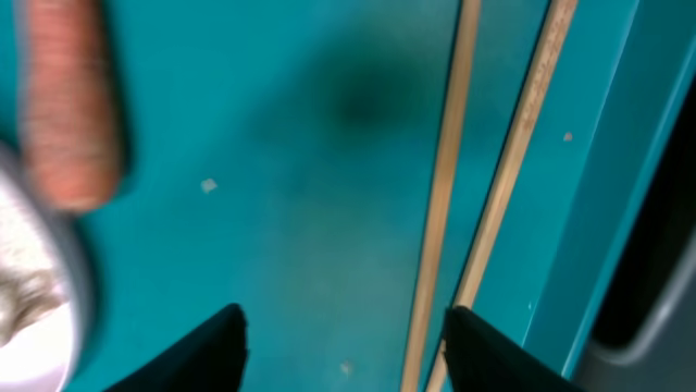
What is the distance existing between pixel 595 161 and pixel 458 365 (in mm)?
96

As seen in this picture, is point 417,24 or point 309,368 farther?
point 309,368

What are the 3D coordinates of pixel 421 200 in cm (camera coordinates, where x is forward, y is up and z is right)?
(14.6, -0.3, 3.2)

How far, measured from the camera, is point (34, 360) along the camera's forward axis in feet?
0.60

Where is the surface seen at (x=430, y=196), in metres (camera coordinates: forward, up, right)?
(0.144, -0.001, 0.035)

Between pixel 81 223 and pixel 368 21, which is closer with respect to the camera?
pixel 368 21

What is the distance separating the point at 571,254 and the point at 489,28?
9.3 cm

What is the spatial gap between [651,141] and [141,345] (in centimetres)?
23.9

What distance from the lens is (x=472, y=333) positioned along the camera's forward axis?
0.247 ft

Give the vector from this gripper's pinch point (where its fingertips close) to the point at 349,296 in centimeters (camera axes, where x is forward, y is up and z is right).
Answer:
(6.9, -1.3, 0.2)

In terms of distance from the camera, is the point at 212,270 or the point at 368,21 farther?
the point at 212,270

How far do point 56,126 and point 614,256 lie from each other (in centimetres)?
20.8

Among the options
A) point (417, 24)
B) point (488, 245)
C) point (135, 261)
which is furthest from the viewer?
point (135, 261)

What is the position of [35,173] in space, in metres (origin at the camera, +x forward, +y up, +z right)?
(0.130, 0.008, -0.115)

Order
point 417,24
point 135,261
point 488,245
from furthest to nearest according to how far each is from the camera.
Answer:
point 135,261 > point 488,245 > point 417,24

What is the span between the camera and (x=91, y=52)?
12.5cm

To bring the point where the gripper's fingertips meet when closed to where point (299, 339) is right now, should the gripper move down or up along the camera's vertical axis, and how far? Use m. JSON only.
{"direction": "down", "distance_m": 0.037}

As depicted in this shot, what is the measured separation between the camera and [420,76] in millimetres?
131

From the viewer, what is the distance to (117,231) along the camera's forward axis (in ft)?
0.54

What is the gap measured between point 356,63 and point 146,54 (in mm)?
83

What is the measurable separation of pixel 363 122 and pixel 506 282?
0.09 m

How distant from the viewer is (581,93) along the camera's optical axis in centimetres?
12.7

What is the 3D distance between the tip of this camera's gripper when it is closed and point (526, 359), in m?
0.05

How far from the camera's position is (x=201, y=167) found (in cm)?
15.0

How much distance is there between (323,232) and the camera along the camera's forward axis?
15.4 centimetres

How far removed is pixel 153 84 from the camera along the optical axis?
141 mm

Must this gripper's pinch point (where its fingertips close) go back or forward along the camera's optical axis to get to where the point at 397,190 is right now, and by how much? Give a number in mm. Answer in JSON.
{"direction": "forward", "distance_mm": 50}
